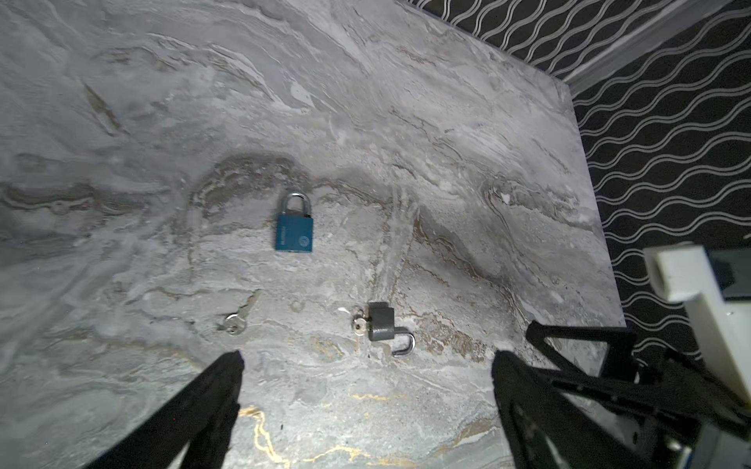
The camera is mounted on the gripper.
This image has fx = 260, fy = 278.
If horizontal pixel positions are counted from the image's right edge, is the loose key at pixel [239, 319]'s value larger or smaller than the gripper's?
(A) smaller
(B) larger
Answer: (B)
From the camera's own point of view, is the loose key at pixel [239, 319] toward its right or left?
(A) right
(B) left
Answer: (B)
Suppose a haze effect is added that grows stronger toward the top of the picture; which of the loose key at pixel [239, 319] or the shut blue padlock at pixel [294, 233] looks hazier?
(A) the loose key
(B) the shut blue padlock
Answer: (B)
